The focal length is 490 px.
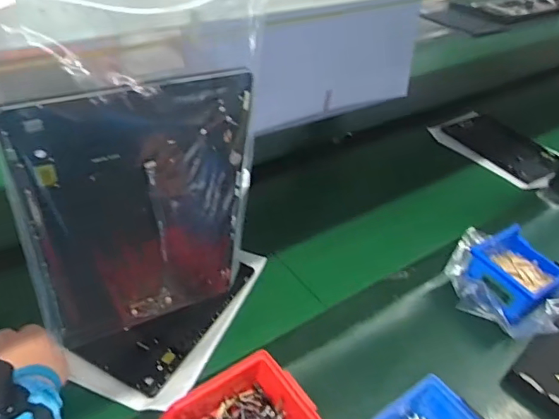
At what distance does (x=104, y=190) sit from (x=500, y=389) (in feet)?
1.702

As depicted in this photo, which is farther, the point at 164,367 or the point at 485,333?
the point at 485,333

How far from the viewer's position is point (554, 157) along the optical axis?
0.946 metres

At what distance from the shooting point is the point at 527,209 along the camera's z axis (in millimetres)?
881

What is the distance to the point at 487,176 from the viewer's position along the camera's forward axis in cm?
94.4

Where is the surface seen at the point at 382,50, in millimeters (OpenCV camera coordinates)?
(208, -322, 994)

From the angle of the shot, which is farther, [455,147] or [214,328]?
[455,147]

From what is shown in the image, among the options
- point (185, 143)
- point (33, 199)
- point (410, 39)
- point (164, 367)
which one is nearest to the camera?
point (33, 199)

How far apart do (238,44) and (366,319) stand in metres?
0.444

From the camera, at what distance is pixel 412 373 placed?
624 millimetres

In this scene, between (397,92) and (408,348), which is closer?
(408,348)

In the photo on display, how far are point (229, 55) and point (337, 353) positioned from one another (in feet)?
1.401

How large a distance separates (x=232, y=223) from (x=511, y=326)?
424 mm

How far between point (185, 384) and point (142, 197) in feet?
0.970

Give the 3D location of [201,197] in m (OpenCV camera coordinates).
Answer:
(-0.061, -0.009, 0.378)

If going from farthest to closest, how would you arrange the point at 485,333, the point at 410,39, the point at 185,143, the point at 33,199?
the point at 410,39 → the point at 485,333 → the point at 185,143 → the point at 33,199

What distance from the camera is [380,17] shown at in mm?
976

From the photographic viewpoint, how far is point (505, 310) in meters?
0.639

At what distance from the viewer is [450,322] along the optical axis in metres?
0.663

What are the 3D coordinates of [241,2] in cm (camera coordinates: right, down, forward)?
(-2.4, -12.8, 30.4)

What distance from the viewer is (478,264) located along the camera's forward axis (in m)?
0.670

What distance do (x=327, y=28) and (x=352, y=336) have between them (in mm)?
665

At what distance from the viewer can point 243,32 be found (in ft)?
1.027
